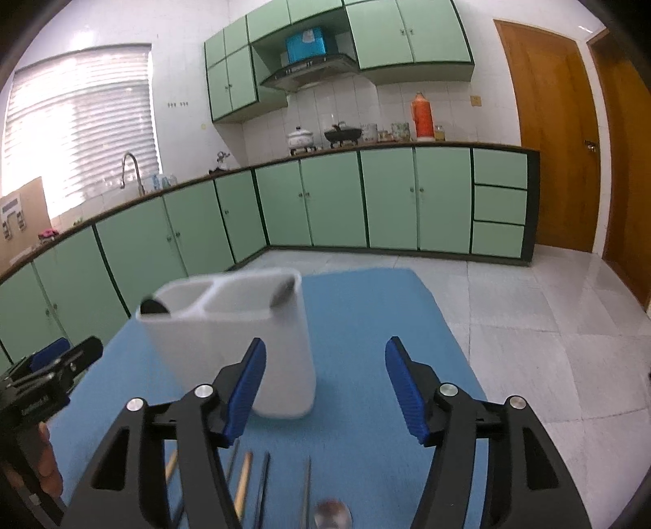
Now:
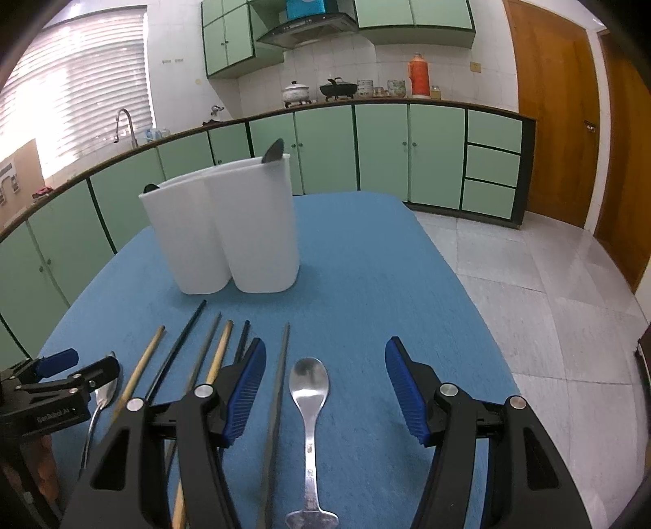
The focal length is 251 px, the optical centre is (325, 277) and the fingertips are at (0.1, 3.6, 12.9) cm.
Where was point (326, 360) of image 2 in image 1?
[349, 499]
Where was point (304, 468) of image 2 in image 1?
out of view
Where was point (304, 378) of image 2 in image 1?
[328, 517]
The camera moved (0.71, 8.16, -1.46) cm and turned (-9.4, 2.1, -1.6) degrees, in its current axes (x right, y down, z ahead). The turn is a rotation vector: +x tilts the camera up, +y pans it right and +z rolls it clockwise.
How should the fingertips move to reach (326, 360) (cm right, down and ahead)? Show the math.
In image 1: (349, 499)
Lens distortion: too large to triangulate
Estimated depth ≈ 17.4 cm
Right of the camera ≈ 0.1 cm
Down from the camera ≈ 6.0 cm
From the fingertips = (right, down, depth) − fingertips = (0.1, 6.0, 17.4) − (0.1, 3.6, 12.9) = (0.0, 2.4, 4.5) cm
Between the fingers? no
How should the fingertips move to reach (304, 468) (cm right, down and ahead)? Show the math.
In image 1: out of view, so can't triangulate
Estimated depth ≈ 11.1 cm
Right of the camera ≈ -1.2 cm
Down from the camera ≈ 10.7 cm
From the fingertips = (right, down, depth) − fingertips = (-1.2, 10.7, 11.1) − (0.1, 3.6, 12.9) = (-1.3, 7.1, -1.8) cm
Between the fingers? no
